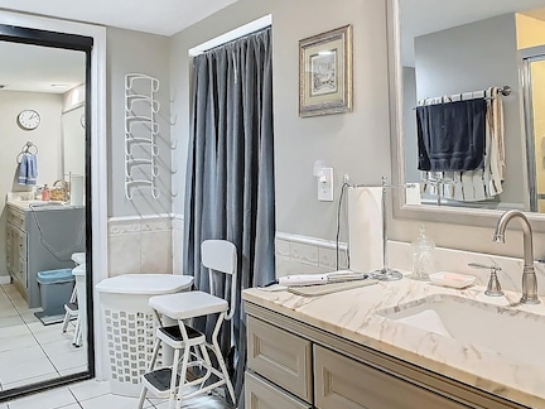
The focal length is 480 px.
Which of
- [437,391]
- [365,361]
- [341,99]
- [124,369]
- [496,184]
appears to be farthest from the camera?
[124,369]

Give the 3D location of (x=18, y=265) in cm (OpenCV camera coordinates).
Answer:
(-153, 37, 309)

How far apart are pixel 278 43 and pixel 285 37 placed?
0.22ft

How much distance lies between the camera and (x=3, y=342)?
310 centimetres

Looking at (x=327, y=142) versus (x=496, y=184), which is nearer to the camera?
(x=496, y=184)

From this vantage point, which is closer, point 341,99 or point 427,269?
point 427,269

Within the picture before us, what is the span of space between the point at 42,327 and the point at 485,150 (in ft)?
9.52

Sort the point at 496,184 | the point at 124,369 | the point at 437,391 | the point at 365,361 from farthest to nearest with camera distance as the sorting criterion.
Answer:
the point at 124,369 → the point at 496,184 → the point at 365,361 → the point at 437,391

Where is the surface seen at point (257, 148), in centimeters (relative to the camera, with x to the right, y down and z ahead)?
(-7, -30, 260)

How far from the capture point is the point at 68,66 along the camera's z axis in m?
3.15

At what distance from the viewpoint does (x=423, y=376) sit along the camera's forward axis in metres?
0.97

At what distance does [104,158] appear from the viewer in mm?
3120

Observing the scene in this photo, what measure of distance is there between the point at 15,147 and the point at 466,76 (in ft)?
8.47

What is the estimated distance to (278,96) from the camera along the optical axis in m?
2.38

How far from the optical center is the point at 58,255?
10.4 feet

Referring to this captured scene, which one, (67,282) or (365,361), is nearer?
(365,361)

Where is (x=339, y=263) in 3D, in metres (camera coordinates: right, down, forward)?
(0.29, 0.25, 2.03)

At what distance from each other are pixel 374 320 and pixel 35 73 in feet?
9.03

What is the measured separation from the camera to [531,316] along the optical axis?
1.17 meters

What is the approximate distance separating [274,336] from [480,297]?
1.99 feet

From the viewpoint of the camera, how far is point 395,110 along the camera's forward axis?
174cm

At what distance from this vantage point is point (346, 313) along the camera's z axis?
127 cm

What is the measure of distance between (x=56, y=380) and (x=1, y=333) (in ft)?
1.41
